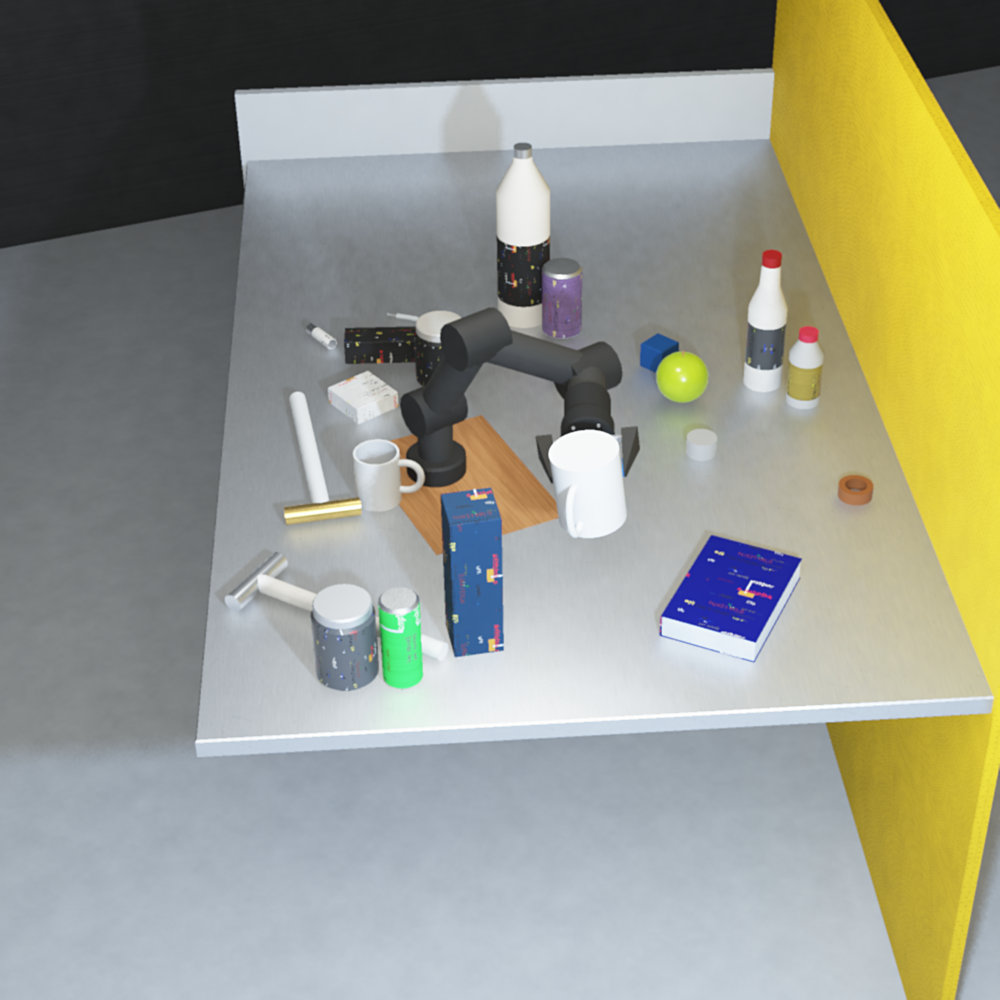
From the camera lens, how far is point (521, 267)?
317.1 centimetres

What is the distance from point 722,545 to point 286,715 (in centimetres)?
65.8

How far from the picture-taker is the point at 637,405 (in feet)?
9.991

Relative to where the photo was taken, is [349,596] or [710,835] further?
[710,835]

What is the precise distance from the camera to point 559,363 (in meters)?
2.695

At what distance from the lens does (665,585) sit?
2.682m

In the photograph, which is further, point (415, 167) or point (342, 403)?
point (415, 167)

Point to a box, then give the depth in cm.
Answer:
(473, 571), 248.5 cm

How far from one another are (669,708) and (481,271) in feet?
3.804

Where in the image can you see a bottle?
[766, 328]

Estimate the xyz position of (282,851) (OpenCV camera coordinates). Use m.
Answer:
(-0.372, 0.601, 3.307)

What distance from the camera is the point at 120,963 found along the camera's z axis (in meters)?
3.115

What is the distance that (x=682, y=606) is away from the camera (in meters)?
2.590

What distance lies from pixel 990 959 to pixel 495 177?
5.484 ft

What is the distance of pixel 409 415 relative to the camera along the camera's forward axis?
2.830 m

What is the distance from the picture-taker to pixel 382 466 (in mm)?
2782

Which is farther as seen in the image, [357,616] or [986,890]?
[986,890]

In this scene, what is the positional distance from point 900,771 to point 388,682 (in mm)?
926

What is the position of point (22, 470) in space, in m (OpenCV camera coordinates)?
(-1.043, -0.064, 4.228)
